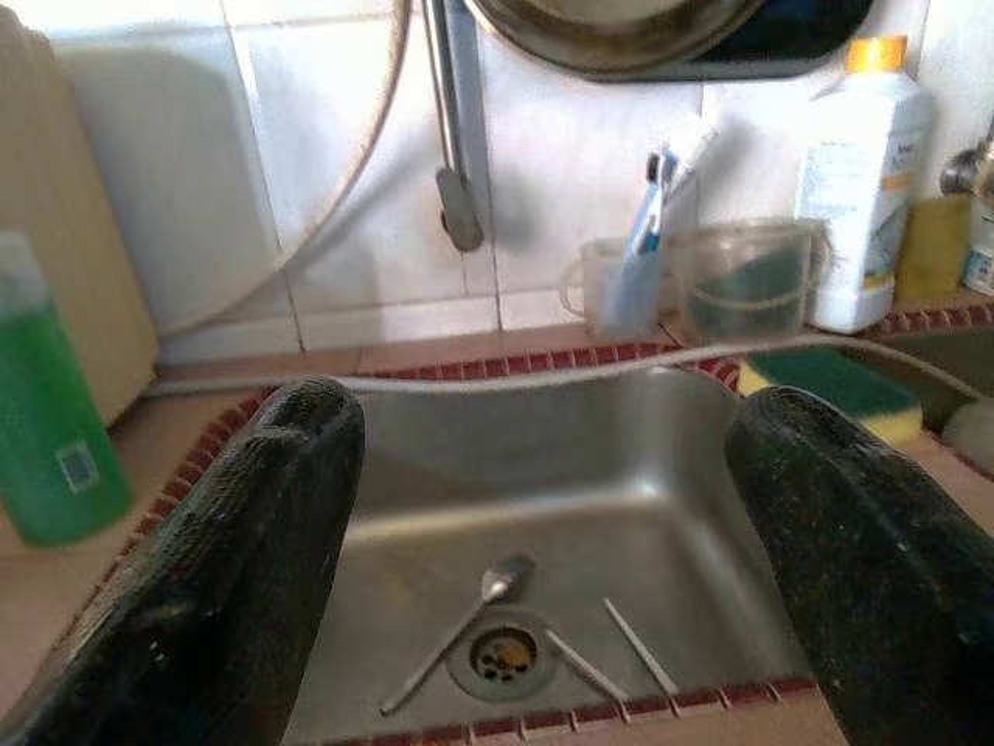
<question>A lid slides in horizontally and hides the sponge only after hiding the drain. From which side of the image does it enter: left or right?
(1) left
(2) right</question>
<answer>1</answer>
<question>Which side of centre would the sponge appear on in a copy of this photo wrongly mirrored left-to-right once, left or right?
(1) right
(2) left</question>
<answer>2</answer>
